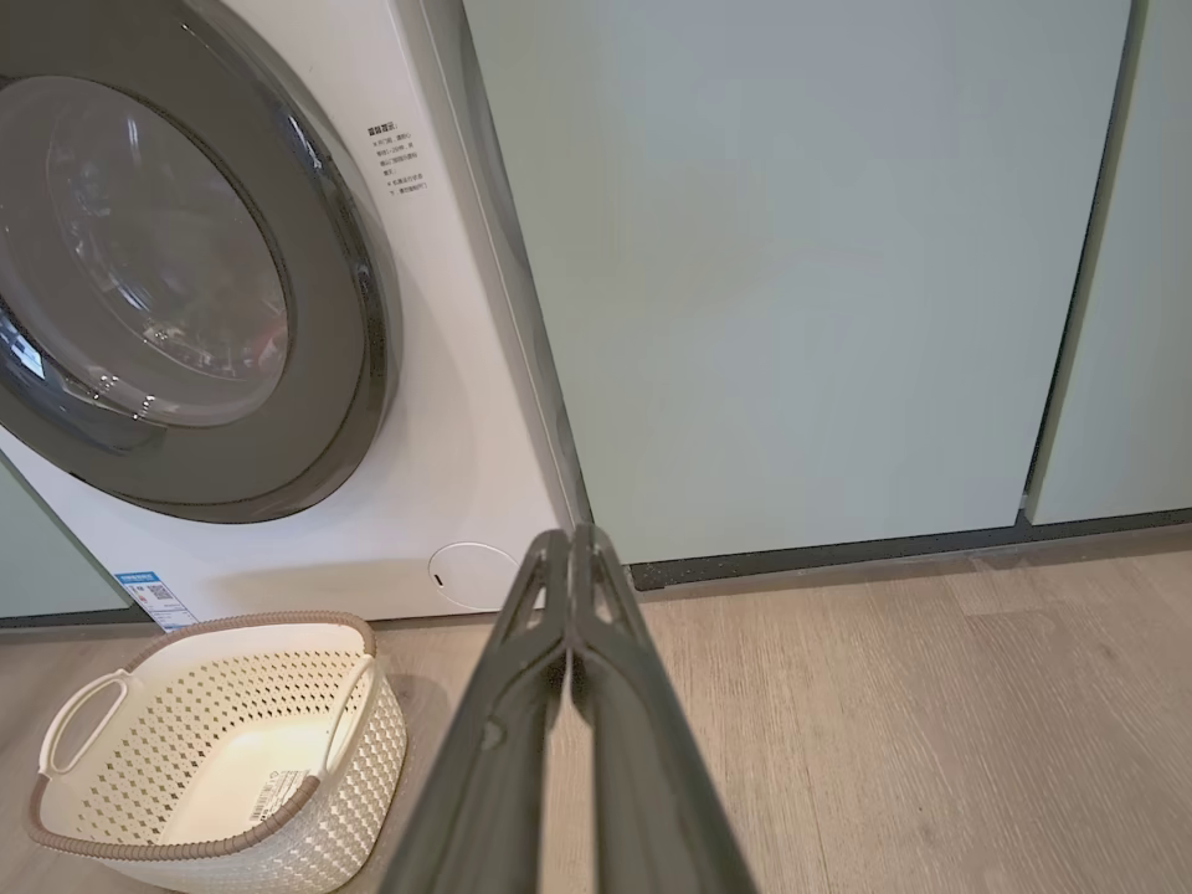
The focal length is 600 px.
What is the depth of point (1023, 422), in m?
0.522
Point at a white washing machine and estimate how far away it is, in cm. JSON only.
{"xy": [154, 196], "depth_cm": 48.4}
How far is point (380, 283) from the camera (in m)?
0.464
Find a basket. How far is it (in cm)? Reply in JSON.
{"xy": [221, 790], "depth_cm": 62.2}
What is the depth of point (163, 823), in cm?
59.1
